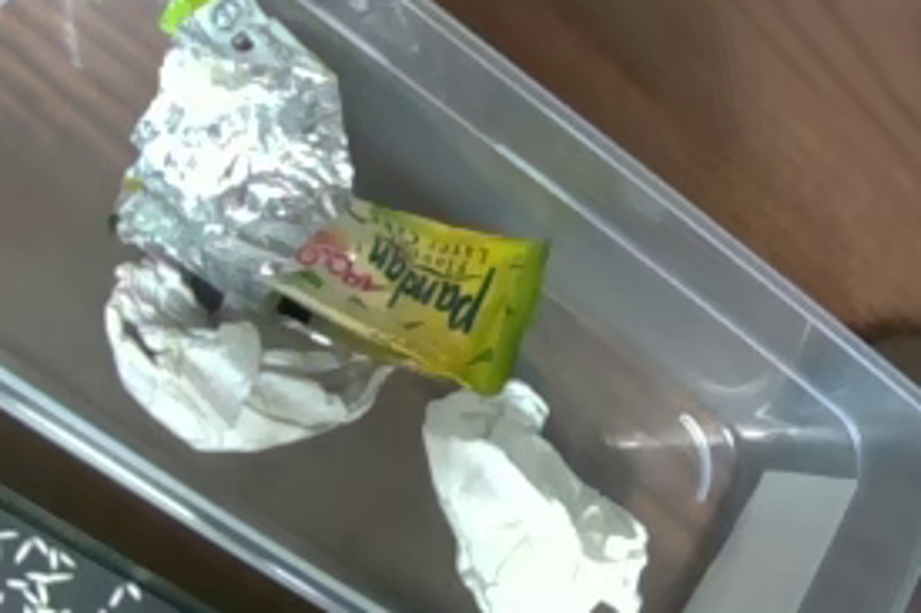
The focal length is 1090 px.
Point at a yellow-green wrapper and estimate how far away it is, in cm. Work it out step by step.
Location: (427, 286)
Edges: (311, 243), (528, 323)
Size in the image = sqrt((528 - 311)^2 + (323 - 243)^2) = 231 px
True size: about 6.7 cm
Distance from the camera = focal length * true size / size in the image = 1090 * 6.7 / 231 = 31.6 cm
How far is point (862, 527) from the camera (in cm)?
32.3
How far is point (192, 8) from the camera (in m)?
0.299
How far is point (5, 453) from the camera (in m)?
0.315
